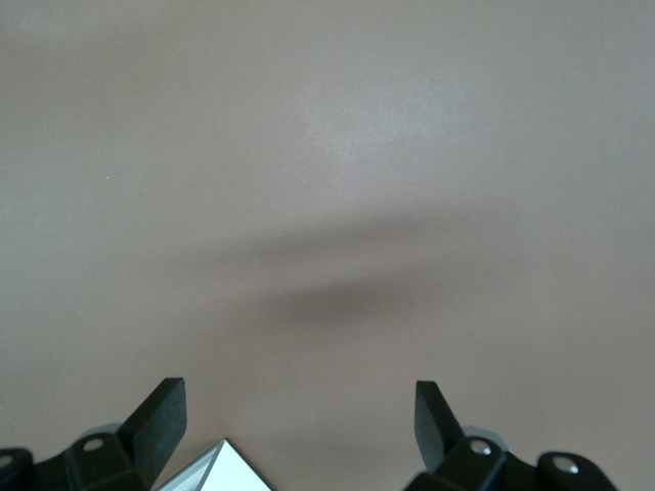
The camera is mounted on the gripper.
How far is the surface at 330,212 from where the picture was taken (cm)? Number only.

43

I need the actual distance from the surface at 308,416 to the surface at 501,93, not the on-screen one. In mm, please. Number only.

414

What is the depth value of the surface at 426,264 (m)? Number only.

0.43

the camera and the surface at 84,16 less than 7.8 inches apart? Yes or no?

no

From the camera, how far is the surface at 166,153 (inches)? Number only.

17

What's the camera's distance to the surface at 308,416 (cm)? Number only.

47

